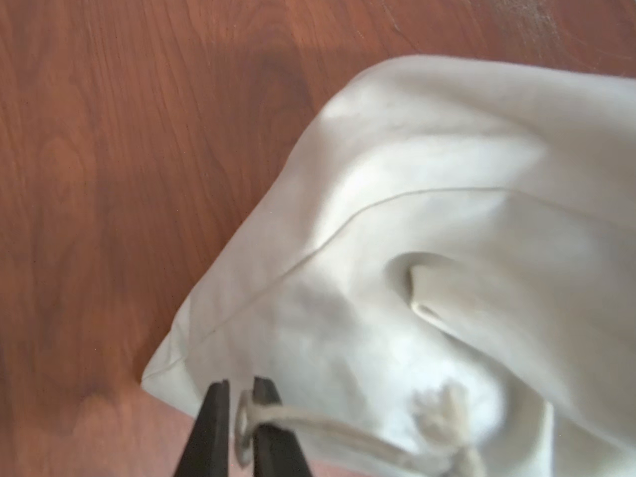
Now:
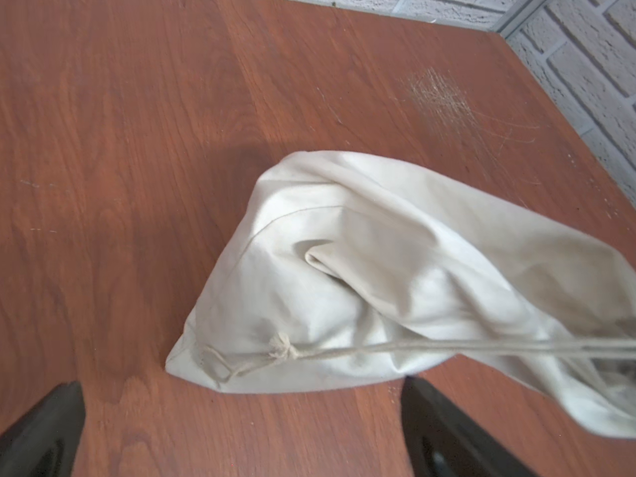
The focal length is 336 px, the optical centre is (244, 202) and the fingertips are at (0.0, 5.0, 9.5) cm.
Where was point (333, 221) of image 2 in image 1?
[478, 220]
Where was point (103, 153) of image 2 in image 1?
[50, 47]
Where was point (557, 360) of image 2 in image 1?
out of view
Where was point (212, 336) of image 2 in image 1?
[214, 373]
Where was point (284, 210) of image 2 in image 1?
[378, 192]
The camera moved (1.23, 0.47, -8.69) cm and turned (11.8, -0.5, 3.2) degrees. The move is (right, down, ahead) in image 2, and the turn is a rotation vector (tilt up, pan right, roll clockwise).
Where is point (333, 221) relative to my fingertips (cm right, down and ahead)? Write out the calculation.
Same point in image 1: (478, 220)
Lens distortion: small
Without the rotation = (478, 220) rotated by (-11.8, 0.5, -3.2) degrees = (492, 278)
Disparity in x = 492 − 333 = 159 px
Pixels from centre = 492 − 244 = 248 px
Depth = (focal length × move right − pixels from centre × move ahead) / disparity = (336 × 1.23 − 248 × (-8.69)) / 159 = (413.28 − (-2155.12)) / 159 = 2568.4 / 159 = 16.2 cm
Right of the camera = (x − centre x) × depth / focal length = (333 − 244) × 16.2 / 336 = 4.3 cm
Down from the camera = (y − centre y) × depth / focal length = (221 − 202) × 16.2 / 336 = 0.9 cm
From the fingertips = (right, down, depth) − fingertips = (4.3, 0.9, 16.2) − (0.0, 5.0, 9.5) = (4.3, -4.1, 6.7) cm
Between the fingers? no
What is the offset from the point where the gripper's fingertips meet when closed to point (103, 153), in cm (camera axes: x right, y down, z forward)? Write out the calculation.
Same point in image 1: (50, 47)
Lens distortion: small
Without the rotation = (50, 47) rotated by (-11.8, 0.5, -3.2) degrees = (60, 135)
Disparity in x = 60 − 103 = -43 px
Pixels from centre = 60 − 244 = -184 px
Depth = (focal length × move right − pixels from centre × move ahead) / disparity = (336 × 1.23 − (-184) × (-8.69)) / (-43) = (413.28 − 1598.96) / (-43) = -1185.68 / (-43) = 27.6 cm
Right of the camera ≈ -11.6 cm
Down from the camera ≈ -3.8 cm
From the fingertips = (right, down, depth) − fingertips = (-11.6, -3.8, 27.6) − (0.0, 5.0, 9.5) = (-11.6, -8.8, 18.1) cm
Between the fingers? no
